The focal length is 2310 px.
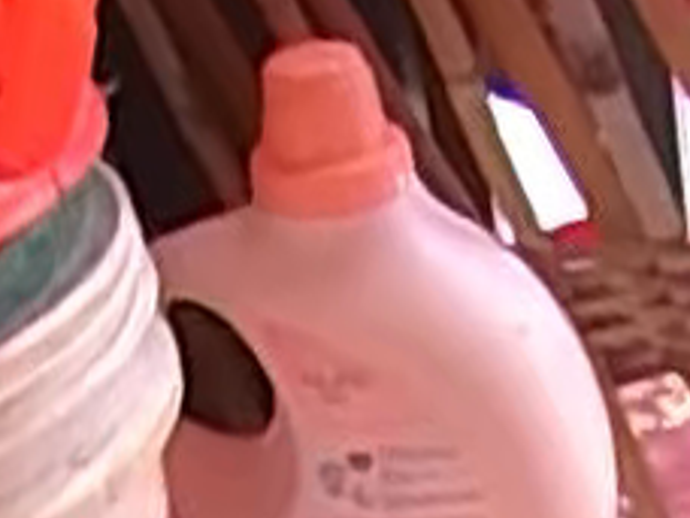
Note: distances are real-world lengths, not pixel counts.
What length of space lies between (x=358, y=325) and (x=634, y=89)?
15.7 centimetres

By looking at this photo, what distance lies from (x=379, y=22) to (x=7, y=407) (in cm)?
29.7

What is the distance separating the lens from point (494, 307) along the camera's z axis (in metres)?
0.922

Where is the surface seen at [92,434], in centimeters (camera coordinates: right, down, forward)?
(-8.3, 5.8, 77.0)

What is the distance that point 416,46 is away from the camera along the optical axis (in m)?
0.961

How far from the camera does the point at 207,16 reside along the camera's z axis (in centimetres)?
100.5

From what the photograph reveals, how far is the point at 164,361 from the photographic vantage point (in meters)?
0.847

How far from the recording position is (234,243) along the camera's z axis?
925 millimetres

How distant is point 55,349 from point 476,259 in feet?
0.786

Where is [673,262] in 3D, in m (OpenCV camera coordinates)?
(0.140, 0.001, 0.980)

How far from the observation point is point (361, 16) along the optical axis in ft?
3.178

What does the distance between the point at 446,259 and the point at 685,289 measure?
0.125 meters

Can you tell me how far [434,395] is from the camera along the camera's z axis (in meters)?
0.901

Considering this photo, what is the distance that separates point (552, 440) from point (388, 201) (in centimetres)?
12.0

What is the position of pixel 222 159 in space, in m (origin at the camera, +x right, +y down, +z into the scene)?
(-0.054, -0.045, 1.041)

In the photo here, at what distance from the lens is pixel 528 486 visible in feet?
3.023

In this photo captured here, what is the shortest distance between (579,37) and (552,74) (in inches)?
0.77

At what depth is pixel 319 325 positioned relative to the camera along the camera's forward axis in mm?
906
